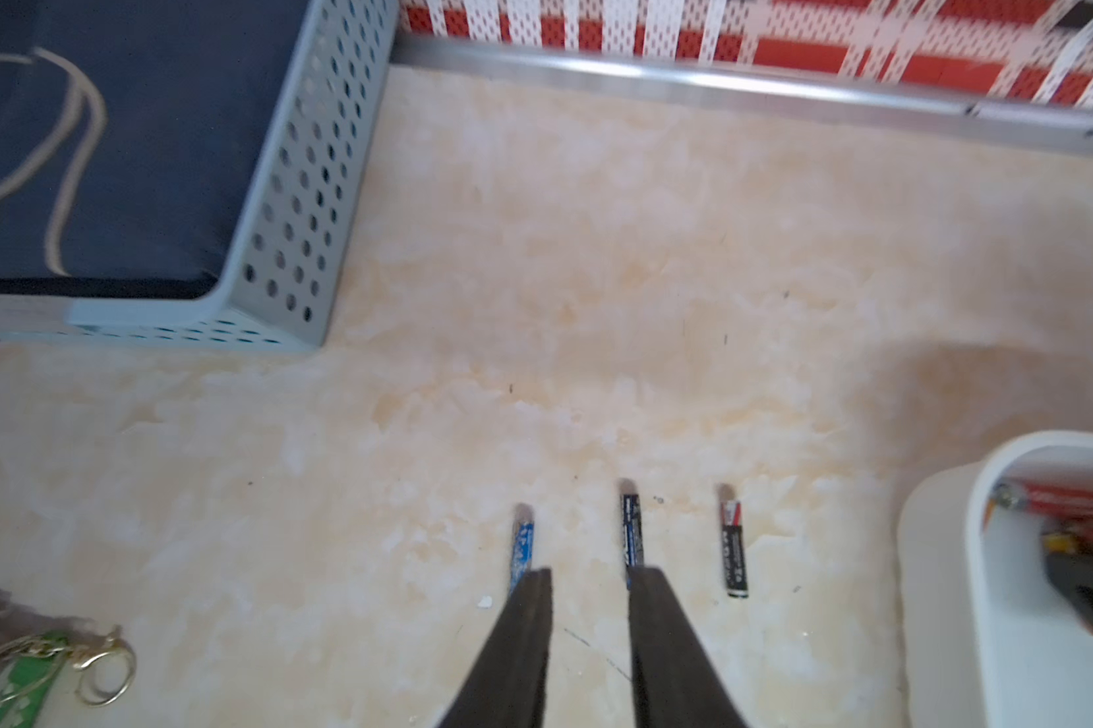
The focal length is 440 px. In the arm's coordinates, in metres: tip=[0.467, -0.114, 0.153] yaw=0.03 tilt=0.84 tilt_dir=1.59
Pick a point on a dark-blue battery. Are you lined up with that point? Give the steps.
Dark-blue battery: at (633, 533)
Where the gripper would land, going straight down: (583, 551)
Gap right in the image ~ 0.025 m
Gap up in the image ~ 0.008 m
Image right, in the arm's axes = (cos(yaw), sin(yaw)) = (cos(0.03), sin(0.03)) = (1.000, 0.030)
Image up, in the arm's axes = (-sin(yaw), cos(yaw)) = (-0.030, 1.000)
Move = gap right * image right + gap up * image up = 0.025 * (1.000, 0.030) + 0.008 * (-0.030, 1.000) = (0.025, 0.009) m
Target = tip + move = (0.467, -0.114) + (0.025, 0.009) = (0.492, -0.105) m
Length of the move = sqrt(0.025**2 + 0.009**2) = 0.027 m
Lined up (within 0.02 m)? 0.027 >= 0.02, so no
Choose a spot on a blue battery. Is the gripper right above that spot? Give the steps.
Blue battery: at (521, 546)
Where the gripper would land, going straight down: (583, 551)
Gap right in the image ~ -0.031 m
Gap up in the image ~ 0.003 m
Image right, in the arm's axes = (cos(yaw), sin(yaw)) = (cos(0.03), sin(0.03)) = (1.000, 0.030)
Image up, in the arm's axes = (-sin(yaw), cos(yaw)) = (-0.030, 1.000)
Move = gap right * image right + gap up * image up = -0.031 * (1.000, 0.030) + 0.003 * (-0.030, 1.000) = (-0.031, 0.002) m
Target = tip + move = (0.467, -0.114) + (-0.031, 0.002) = (0.436, -0.112) m
Length of the move = sqrt((-0.031)**2 + 0.002**2) = 0.031 m
Lined up (within 0.02 m)? 0.031 >= 0.02, so no
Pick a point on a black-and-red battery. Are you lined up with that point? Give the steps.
Black-and-red battery: at (734, 546)
Where the gripper would land, going straight down: (583, 551)
Gap right in the image ~ 0.077 m
Gap up in the image ~ 0.002 m
Image right, in the arm's axes = (cos(yaw), sin(yaw)) = (cos(0.03), sin(0.03)) = (1.000, 0.030)
Image up, in the arm's axes = (-sin(yaw), cos(yaw)) = (-0.030, 1.000)
Move = gap right * image right + gap up * image up = 0.077 * (1.000, 0.030) + 0.002 * (-0.030, 1.000) = (0.077, 0.004) m
Target = tip + move = (0.467, -0.114) + (0.077, 0.004) = (0.544, -0.110) m
Length of the move = sqrt(0.077**2 + 0.004**2) = 0.077 m
Lined up (within 0.02 m)? 0.077 >= 0.02, so no
